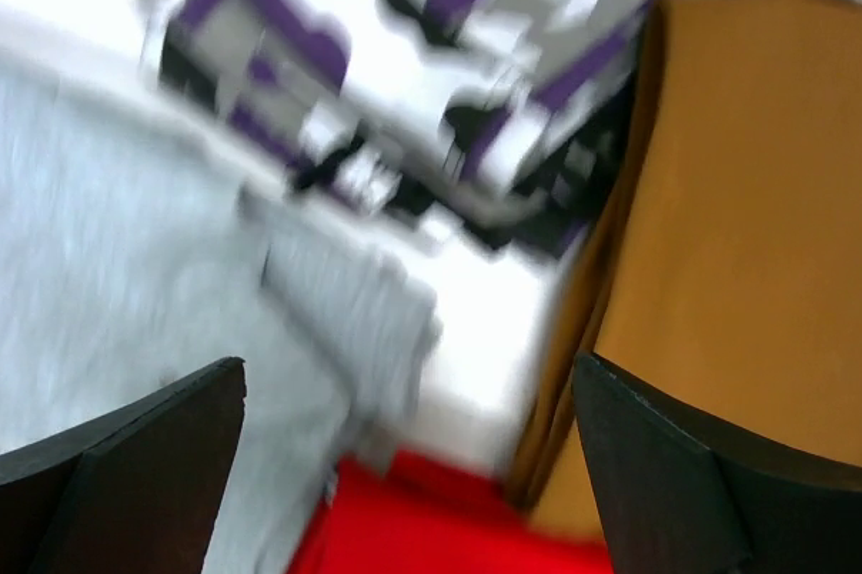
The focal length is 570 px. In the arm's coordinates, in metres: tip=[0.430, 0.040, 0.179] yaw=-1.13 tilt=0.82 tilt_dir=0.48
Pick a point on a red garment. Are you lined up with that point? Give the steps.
Red garment: at (440, 561)
Spot straight below the gripper: (428, 323)
Gap right in the image ≈ 0.004 m
Gap up in the image ≈ -0.109 m
Image right, in the arm's axes = (cos(yaw), sin(yaw)) = (cos(-1.13), sin(-1.13)) = (0.427, -0.904)
Image up, in the arm's axes = (-sin(yaw), cos(yaw)) = (0.904, 0.427)
Move = gap right × image right + gap up × image up = 0.004 × (0.427, -0.904) + (-0.109) × (0.904, 0.427) = (-0.097, -0.050) m
New position = tip + move = (0.430, 0.040) + (-0.097, -0.050) = (0.333, -0.010) m
Distance to move = √((-0.097)² + (-0.050)²) = 0.109 m
Lined up (within 0.02 m)? 0.109 ≥ 0.02, so no
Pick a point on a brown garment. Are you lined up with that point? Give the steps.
Brown garment: at (754, 204)
Spot straight below the gripper: (428, 323)
Gap right in the image ≈ 0.136 m
Gap up in the image ≈ 0.050 m
Image right, in the arm's axes = (cos(yaw), sin(yaw)) = (cos(-1.13), sin(-1.13)) = (0.427, -0.904)
Image up, in the arm's axes = (-sin(yaw), cos(yaw)) = (0.904, 0.427)
Move = gap right × image right + gap up × image up = 0.136 × (0.427, -0.904) + 0.050 × (0.904, 0.427) = (0.103, -0.102) m
New position = tip + move = (0.430, 0.040) + (0.103, -0.102) = (0.533, -0.062) m
Distance to move = √(0.103² + (-0.102)²) = 0.145 m
Lined up (within 0.02 m)? 0.145 ≥ 0.02, so no
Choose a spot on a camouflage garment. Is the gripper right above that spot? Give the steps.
Camouflage garment: at (397, 47)
Spot straight below the gripper: (428, 323)
Gap right in the image ≈ -0.011 m
Gap up in the image ≈ 0.119 m
Image right, in the arm's axes = (cos(yaw), sin(yaw)) = (cos(-1.13), sin(-1.13)) = (0.427, -0.904)
Image up, in the arm's axes = (-sin(yaw), cos(yaw)) = (0.904, 0.427)
Move = gap right × image right + gap up × image up = -0.011 × (0.427, -0.904) + 0.119 × (0.904, 0.427) = (0.103, 0.061) m
New position = tip + move = (0.430, 0.040) + (0.103, 0.061) = (0.533, 0.101) m
Distance to move = √(0.103² + 0.061²) = 0.120 m
Lined up (within 0.02 m)? 0.120 ≥ 0.02, so no
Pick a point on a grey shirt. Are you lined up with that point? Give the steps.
Grey shirt: at (112, 233)
Spot straight below the gripper: (428, 323)
Gap right in the image ≈ -0.143 m
Gap up in the image ≈ 0.043 m
Image right, in the arm's axes = (cos(yaw), sin(yaw)) = (cos(-1.13), sin(-1.13)) = (0.427, -0.904)
Image up, in the arm's axes = (-sin(yaw), cos(yaw)) = (0.904, 0.427)
Move = gap right × image right + gap up × image up = -0.143 × (0.427, -0.904) + 0.043 × (0.904, 0.427) = (-0.022, 0.148) m
New position = tip + move = (0.430, 0.040) + (-0.022, 0.148) = (0.408, 0.188) m
Distance to move = √((-0.022)² + 0.148²) = 0.150 m
Lined up (within 0.02 m)? 0.150 ≥ 0.02, so no
